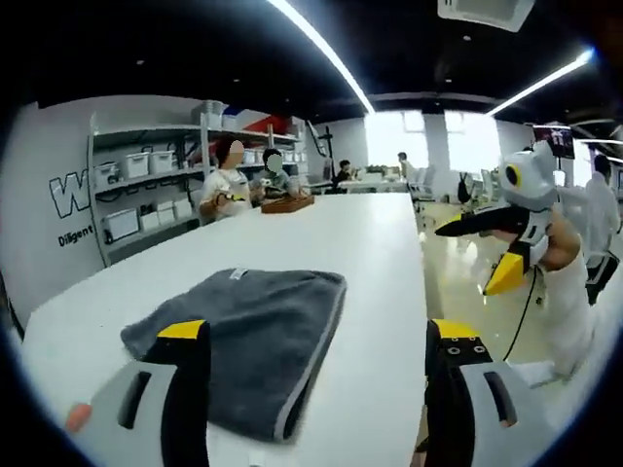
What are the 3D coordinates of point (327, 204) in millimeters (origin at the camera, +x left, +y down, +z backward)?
(-85, -194, -1396)

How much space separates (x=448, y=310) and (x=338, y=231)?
140.4cm

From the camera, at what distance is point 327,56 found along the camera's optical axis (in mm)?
2025

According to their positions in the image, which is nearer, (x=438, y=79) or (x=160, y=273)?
(x=160, y=273)

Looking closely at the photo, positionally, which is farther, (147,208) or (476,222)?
(147,208)

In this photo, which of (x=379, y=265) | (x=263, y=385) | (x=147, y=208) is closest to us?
(x=263, y=385)

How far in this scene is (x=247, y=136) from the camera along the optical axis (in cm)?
317.6

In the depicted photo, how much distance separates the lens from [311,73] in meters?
2.89

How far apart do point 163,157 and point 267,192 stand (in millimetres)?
1324

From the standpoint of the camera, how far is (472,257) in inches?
86.14

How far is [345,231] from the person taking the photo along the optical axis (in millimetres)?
775

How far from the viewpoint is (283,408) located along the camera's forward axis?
0.15 meters

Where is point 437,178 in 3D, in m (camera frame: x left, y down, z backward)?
(-3.574, -1.597, -5.106)

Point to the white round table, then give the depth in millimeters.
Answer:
[389,262], 485 millimeters

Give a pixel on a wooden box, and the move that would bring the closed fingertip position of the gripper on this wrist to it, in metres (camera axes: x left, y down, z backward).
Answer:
(287,204), offset (0.169, -0.228, -1.150)

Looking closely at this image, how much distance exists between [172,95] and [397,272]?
11.824 feet

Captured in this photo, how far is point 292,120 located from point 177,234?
13.136ft

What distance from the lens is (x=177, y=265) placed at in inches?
23.48

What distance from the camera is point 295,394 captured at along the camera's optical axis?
166 mm

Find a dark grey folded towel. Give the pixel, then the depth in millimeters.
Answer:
(255, 325), 282 millimeters
